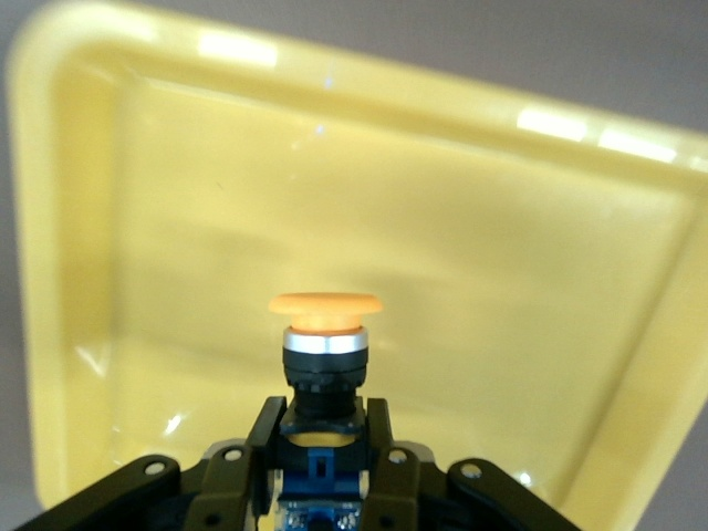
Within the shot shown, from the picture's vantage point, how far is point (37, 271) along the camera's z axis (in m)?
0.180

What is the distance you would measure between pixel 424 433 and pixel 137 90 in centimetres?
23.0

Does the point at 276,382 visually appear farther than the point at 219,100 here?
Yes

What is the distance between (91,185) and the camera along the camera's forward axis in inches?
7.34

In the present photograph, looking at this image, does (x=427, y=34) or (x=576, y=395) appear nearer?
(x=427, y=34)

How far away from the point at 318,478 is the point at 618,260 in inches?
7.36

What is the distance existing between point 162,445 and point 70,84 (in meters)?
0.193

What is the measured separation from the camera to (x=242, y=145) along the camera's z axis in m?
0.192

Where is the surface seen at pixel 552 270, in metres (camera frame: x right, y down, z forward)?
(0.101, 0.002, 0.221)

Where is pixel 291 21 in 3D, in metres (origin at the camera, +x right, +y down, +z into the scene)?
(-0.027, -0.102, 0.177)

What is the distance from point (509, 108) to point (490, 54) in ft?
0.104

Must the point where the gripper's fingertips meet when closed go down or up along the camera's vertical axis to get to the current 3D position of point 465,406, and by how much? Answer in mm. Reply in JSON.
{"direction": "down", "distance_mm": 21}

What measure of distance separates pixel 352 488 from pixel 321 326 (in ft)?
0.162

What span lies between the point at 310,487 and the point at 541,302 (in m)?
0.157

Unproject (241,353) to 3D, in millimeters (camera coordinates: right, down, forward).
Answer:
(-61, 46, 228)

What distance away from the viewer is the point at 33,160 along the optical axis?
6.50 inches

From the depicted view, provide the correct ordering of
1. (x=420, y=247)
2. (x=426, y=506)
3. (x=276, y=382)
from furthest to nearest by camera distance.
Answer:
1. (x=276, y=382)
2. (x=420, y=247)
3. (x=426, y=506)

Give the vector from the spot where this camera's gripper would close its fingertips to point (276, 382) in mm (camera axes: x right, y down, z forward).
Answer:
(-34, 3, 71)

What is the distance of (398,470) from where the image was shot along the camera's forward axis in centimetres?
11.0

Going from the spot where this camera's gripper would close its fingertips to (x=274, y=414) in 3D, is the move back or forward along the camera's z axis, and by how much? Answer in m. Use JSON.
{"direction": "back", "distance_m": 0.020}

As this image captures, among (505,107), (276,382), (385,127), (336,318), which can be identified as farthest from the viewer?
(276,382)

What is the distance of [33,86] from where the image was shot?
0.510 feet

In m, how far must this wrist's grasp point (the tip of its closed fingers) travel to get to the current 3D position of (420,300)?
0.085

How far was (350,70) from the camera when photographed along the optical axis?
0.535 ft

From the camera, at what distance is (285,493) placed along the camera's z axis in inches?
4.99

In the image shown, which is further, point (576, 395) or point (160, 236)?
point (576, 395)

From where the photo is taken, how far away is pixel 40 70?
154mm
